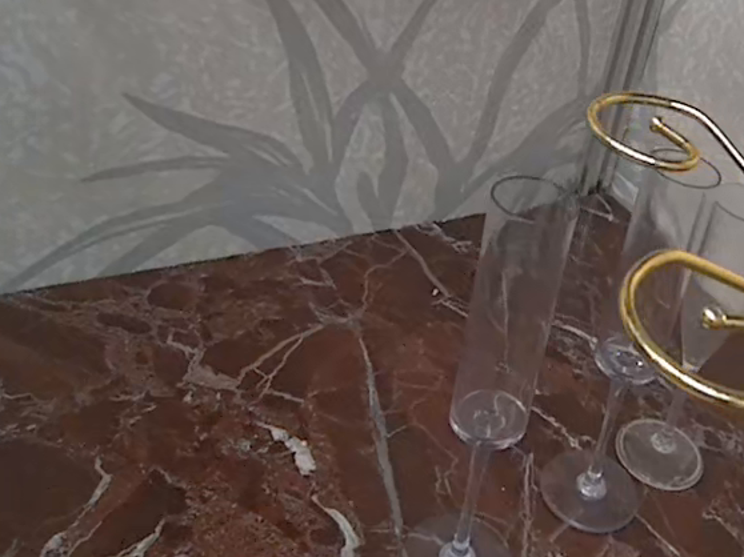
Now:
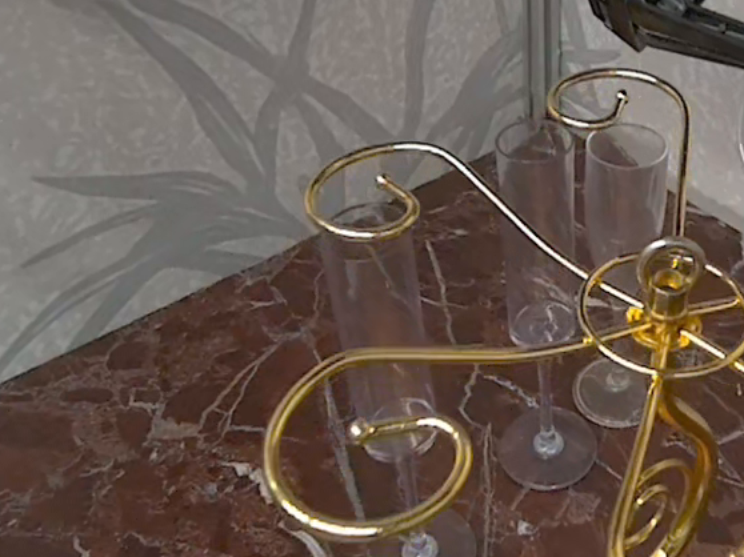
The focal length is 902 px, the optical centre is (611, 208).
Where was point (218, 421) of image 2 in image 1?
[257, 381]
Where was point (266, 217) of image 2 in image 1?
[318, 204]
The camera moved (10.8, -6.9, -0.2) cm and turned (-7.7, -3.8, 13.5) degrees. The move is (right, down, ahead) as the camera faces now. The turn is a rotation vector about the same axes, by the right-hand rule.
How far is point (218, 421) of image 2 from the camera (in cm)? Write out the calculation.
In image 1: (257, 381)
Lens distortion: small, but non-square pixels can throw off triangulation
Depth ≈ 67.1 cm
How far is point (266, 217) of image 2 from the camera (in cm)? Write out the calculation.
In image 1: (318, 204)
Lens distortion: small
Corrected for the turn = (318, 204) rotated by (7.7, 3.8, -13.5) degrees = (374, 145)
Parallax in x = 374 − 266 = 108 px
Pixels from centre = 374 − 611 = -237 px
Depth = (focal length × move right − pixels from centre × move ahead) / parallax = (902 × 10.8 − (-237) × (-0.2)) / 108 = (9741.6 − 47.4) / 108 = 9694.2 / 108 = 89.8 cm
